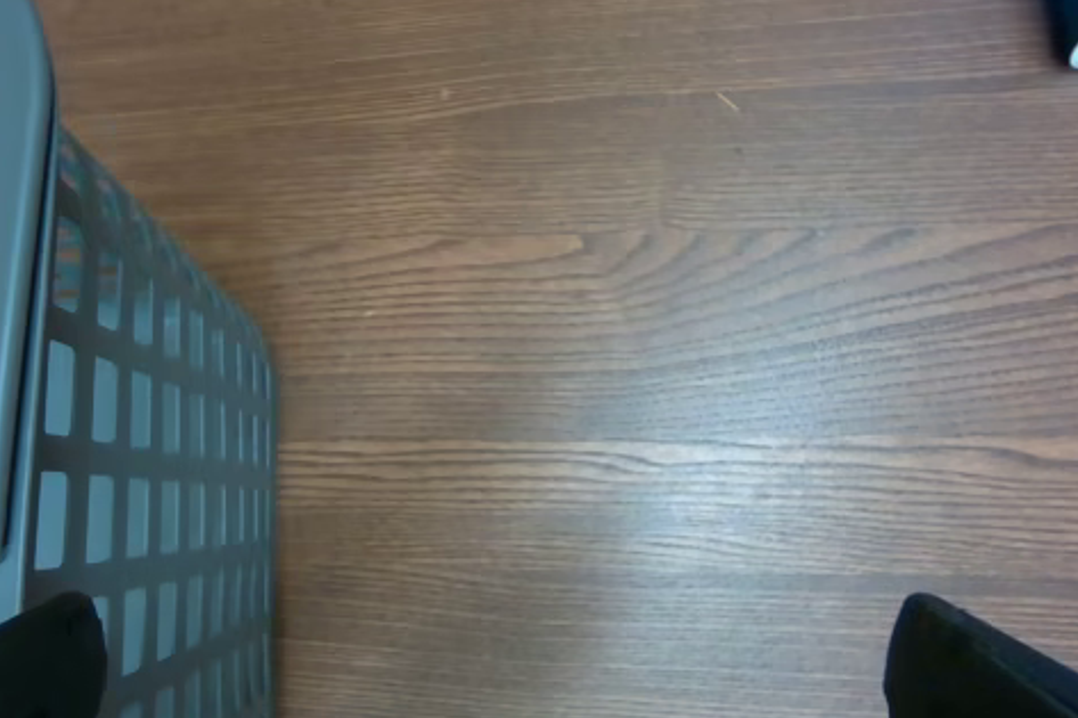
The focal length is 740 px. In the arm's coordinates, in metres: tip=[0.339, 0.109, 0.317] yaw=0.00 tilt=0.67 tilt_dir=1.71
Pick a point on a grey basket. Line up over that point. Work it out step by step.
Grey basket: pixel (17, 427)
Going straight down, the gripper lands at: (545, 552)
Offset right in the image ≈ -0.108 m
Offset up in the image ≈ 0.034 m
Image right, in the arm's axes = (cos(yaw), sin(yaw)) = (cos(0.00), sin(0.00)) = (1.000, 0.000)
Image up, in the arm's axes = (-sin(yaw), cos(yaw)) = (0.000, 1.000)
Move = offset right · image right + offset up · image up = -0.108 · (1.000, 0.000) + 0.034 · (0.000, 1.000) = (-0.108, 0.034) m
Target = tip + move = (0.339, 0.109) + (-0.108, 0.034) = (0.231, 0.143) m
Length of the move = √((-0.108)² + 0.034²) = 0.113 m
Lined up already (within 0.02 m)? 0.113 ≥ 0.02, so no
